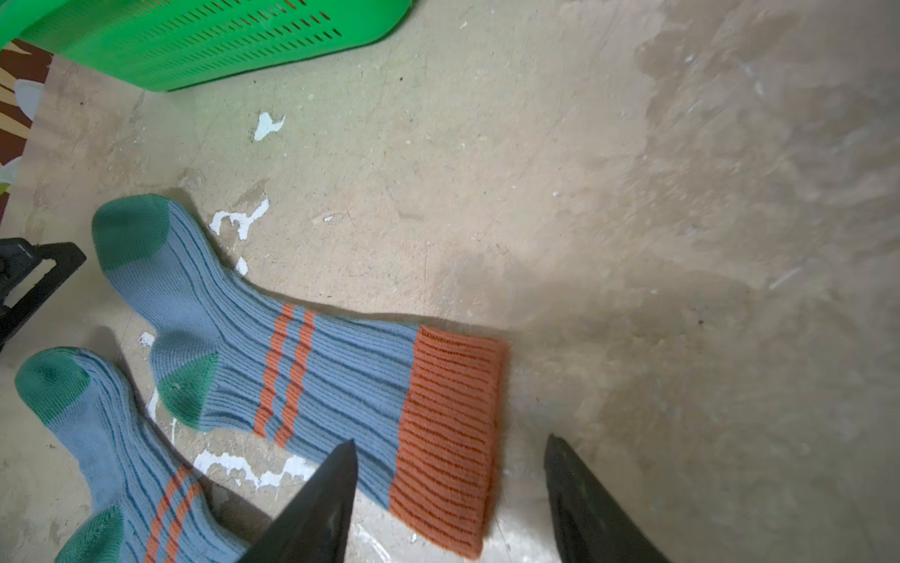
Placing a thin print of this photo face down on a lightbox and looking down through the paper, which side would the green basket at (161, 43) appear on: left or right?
right
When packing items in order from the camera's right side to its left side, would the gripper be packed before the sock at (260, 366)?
yes
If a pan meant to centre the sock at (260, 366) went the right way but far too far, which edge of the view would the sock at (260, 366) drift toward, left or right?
right
